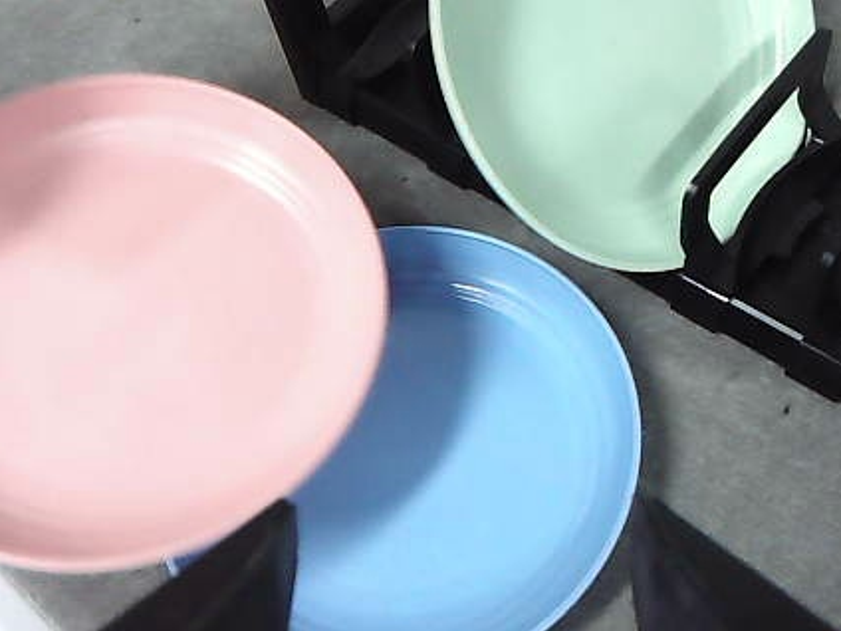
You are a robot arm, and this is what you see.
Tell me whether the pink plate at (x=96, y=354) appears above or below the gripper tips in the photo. above
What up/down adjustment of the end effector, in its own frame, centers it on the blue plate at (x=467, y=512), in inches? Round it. down: 5
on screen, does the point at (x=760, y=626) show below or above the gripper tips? below
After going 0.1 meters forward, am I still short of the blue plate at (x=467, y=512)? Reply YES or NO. YES
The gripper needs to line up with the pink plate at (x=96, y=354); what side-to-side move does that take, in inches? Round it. left: 5
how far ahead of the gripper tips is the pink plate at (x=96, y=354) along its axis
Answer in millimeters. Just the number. 208
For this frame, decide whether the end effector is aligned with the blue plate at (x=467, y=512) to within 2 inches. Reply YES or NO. NO
